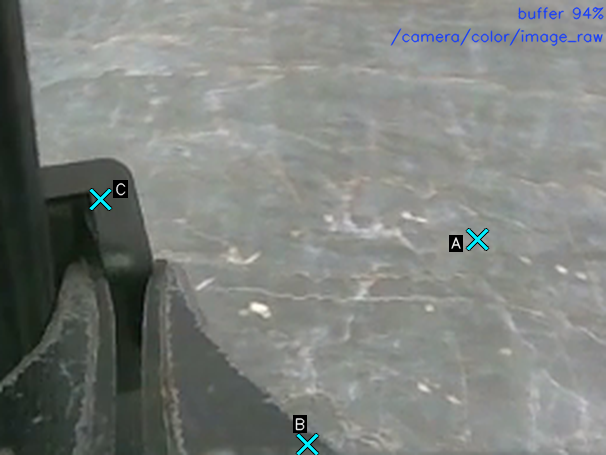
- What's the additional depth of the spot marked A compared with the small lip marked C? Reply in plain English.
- The spot marked A is farther by 9 inches.
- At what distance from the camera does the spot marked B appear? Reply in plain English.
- Roughly 3 inches from the viewpoint.
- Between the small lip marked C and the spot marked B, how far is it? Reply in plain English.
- Approximately 3 inches.
